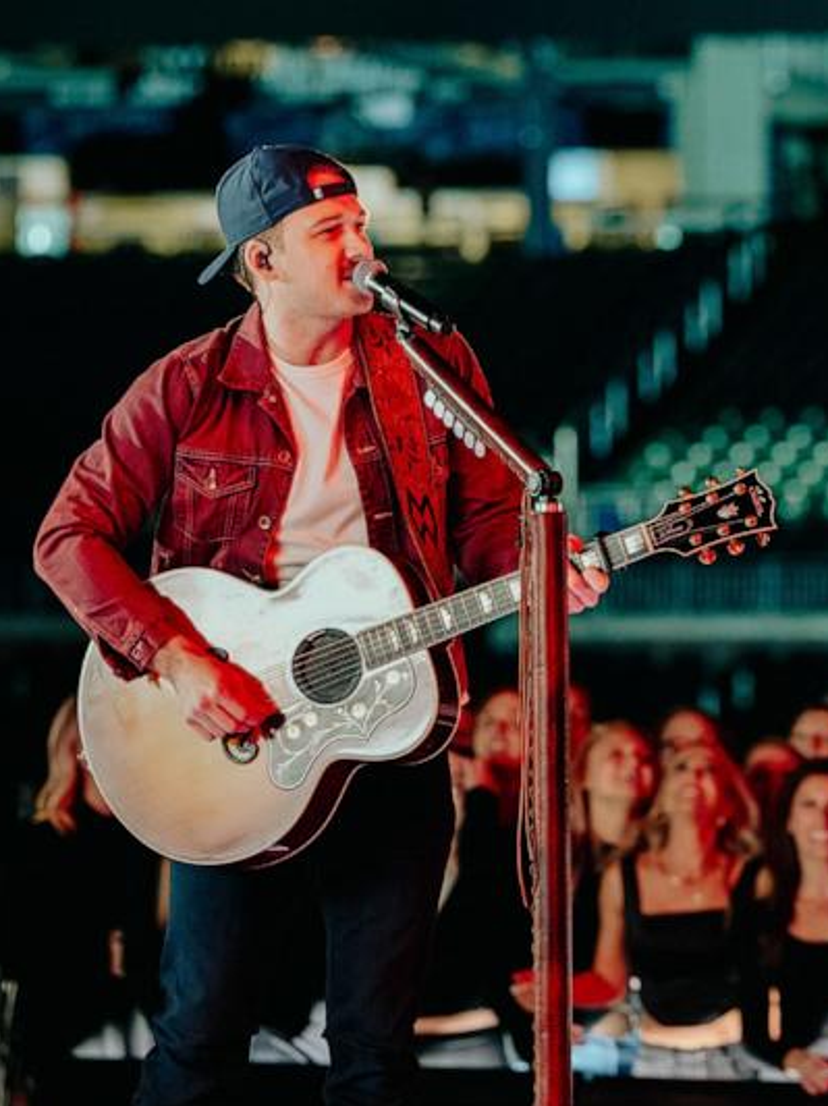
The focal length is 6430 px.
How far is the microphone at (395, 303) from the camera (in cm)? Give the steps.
Edges: (354, 263), (444, 335)
Actual size parallel to the image plane ≈ 13.8 cm
Size in the image = √((444 − 354)² + (335 − 263)²) = 115 px
Distance from the camera = focal length × actual size ÷ size in the image = 6430 × 13.8 ÷ 115 = 771.6 cm
